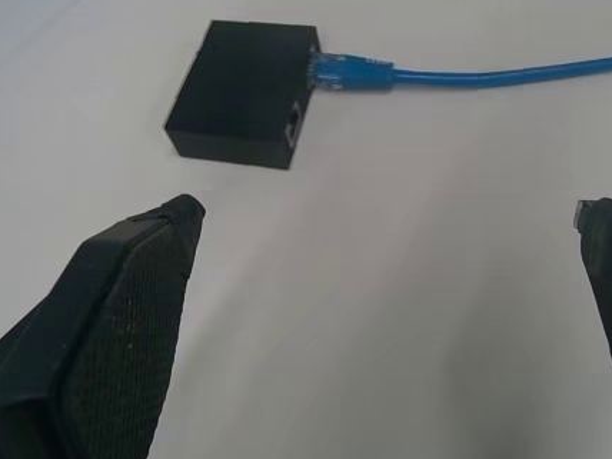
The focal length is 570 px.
Teleop here, how wide is the small black box at pixel (240, 109) so I can set the jaws? (Unit: centimeters) Digits only. 4.7
